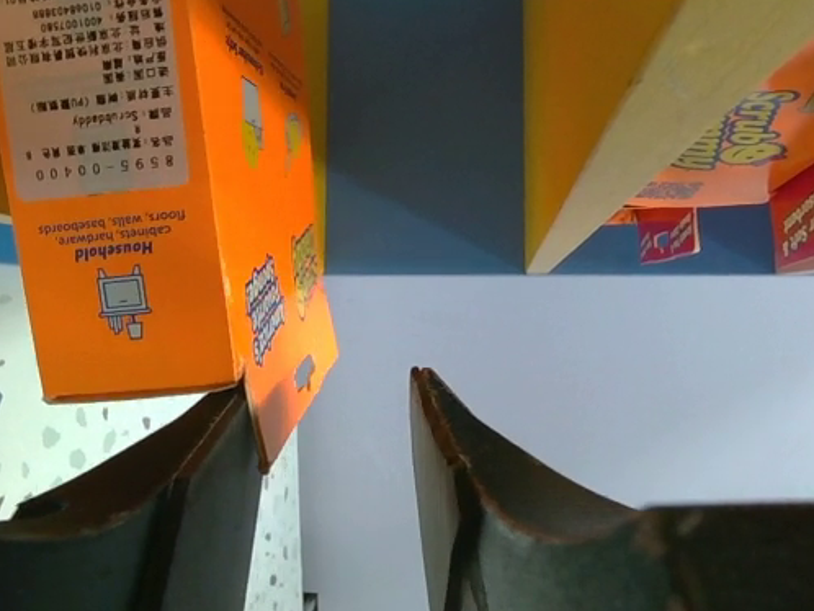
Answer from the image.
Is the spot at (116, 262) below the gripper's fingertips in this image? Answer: No.
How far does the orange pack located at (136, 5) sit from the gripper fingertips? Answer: From the end effector fingertips to the orange pack located at (136, 5) it is 8.8 cm.
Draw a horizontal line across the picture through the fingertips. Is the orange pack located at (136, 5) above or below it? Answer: The orange pack located at (136, 5) appears above the fingertips in the picture.
